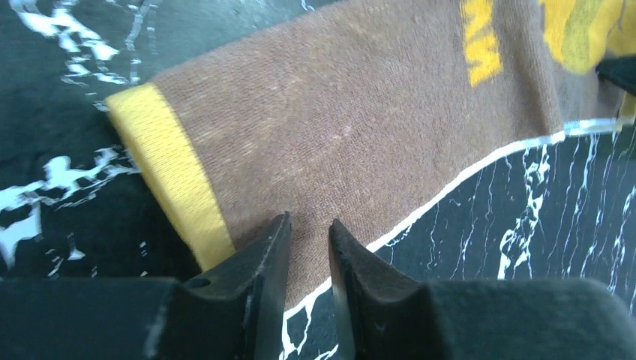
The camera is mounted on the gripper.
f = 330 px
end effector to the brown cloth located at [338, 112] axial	5 cm
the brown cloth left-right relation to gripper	right
